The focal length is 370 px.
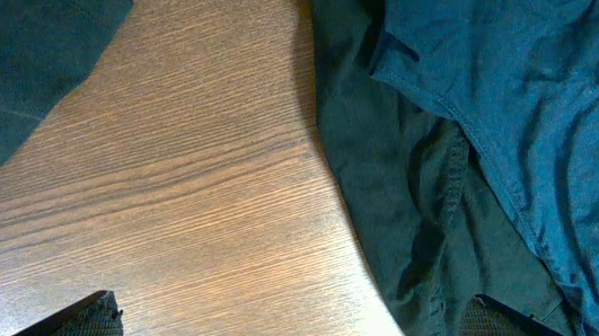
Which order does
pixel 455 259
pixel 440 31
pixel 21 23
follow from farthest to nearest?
pixel 455 259 > pixel 21 23 > pixel 440 31

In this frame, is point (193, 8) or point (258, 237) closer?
point (193, 8)

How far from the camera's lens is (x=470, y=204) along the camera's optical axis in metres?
0.266

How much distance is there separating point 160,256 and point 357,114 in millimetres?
176

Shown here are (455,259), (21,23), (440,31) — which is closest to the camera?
(440,31)

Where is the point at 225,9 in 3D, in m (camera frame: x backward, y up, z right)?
(-0.232, 0.100, -0.047)

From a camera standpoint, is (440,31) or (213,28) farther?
(213,28)

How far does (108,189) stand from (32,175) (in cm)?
5.2

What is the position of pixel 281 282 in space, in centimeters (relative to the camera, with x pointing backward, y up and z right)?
(-28.3, -9.0, -1.4)

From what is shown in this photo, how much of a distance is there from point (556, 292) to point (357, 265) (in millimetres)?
170

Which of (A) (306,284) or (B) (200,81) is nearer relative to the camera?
(B) (200,81)

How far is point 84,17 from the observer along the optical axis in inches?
8.86

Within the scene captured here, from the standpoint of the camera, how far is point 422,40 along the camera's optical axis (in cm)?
18.7

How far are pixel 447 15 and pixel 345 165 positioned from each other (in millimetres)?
103

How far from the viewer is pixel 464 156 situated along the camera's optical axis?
24.7 cm

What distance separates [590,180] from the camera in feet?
0.789

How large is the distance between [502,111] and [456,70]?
1.80 inches

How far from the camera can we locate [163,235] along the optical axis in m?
0.265

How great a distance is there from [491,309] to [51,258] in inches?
11.48

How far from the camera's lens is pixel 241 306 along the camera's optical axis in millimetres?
286

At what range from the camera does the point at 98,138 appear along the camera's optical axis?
0.244 m

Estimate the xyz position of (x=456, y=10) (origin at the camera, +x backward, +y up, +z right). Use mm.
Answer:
(-191, 81, 80)

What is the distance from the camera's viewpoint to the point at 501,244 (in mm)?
279
